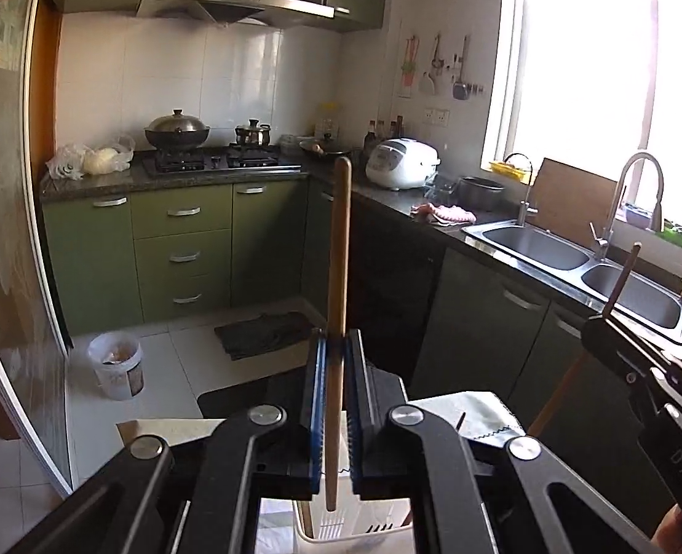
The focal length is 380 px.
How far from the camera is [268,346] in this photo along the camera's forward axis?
1.785 metres

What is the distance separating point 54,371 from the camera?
1.118 metres

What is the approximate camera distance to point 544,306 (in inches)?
36.24

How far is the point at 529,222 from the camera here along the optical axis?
139.3cm

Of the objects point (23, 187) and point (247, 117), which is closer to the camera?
point (23, 187)

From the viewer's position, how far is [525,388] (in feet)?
3.265

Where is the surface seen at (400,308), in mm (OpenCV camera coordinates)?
(225, 120, 1431)

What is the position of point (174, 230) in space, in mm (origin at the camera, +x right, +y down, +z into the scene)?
(-731, -195, 1547)

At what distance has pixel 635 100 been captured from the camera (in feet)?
3.383

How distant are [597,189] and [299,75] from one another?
177.8cm

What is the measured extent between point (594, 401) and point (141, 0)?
7.289 feet

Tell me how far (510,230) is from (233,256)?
125.0 cm

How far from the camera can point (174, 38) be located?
1.576 meters

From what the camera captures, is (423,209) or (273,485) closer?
(273,485)

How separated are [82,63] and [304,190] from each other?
138.4cm

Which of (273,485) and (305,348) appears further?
(305,348)

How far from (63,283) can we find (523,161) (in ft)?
6.997

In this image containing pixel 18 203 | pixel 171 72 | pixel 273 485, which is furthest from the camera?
pixel 171 72

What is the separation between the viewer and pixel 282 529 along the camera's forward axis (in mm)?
377

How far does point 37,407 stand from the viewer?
0.788 meters

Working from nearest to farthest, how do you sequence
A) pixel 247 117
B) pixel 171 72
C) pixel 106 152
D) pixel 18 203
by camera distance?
pixel 18 203 < pixel 106 152 < pixel 171 72 < pixel 247 117

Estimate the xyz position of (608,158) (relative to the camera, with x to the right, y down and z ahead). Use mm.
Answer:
(1093, -457, 1200)

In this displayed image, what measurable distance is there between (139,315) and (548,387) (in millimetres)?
1702
